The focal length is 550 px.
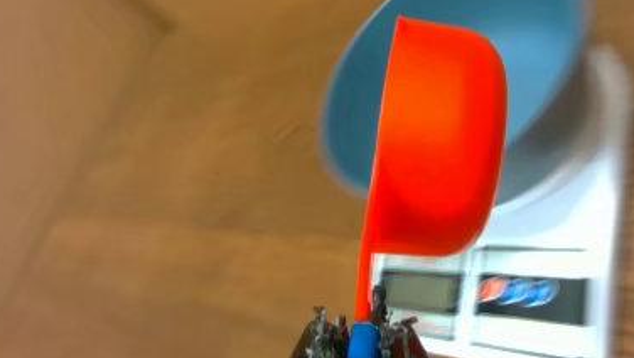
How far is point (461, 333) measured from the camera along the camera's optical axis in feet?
0.991

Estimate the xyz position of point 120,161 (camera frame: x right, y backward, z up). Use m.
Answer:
(-0.288, -0.848, 0.028)

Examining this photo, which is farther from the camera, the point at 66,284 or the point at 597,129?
the point at 66,284

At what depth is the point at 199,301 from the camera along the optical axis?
52.3 cm

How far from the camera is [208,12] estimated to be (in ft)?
2.984

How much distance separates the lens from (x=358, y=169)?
1.056 ft

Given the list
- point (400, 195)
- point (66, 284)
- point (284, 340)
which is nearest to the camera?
point (400, 195)

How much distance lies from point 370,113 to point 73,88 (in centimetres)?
73.4

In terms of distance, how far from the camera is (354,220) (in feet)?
1.414

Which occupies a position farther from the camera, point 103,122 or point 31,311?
point 103,122

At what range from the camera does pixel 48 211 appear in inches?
36.59

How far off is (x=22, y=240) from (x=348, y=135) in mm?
746

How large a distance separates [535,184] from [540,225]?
0.026 meters

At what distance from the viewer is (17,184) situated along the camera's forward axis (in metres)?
0.899

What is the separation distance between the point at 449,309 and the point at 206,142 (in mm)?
437

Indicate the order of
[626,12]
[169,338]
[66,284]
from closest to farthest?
[626,12], [169,338], [66,284]

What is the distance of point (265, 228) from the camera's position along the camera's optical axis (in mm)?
507

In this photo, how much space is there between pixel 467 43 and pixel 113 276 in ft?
2.039

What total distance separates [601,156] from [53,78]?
0.871 meters

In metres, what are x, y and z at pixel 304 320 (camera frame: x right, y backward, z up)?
(-0.008, -0.416, -0.104)

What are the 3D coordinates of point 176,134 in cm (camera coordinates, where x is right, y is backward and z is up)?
(-18.5, -75.4, 6.1)

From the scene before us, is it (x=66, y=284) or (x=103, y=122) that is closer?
(x=66, y=284)

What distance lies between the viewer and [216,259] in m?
0.538
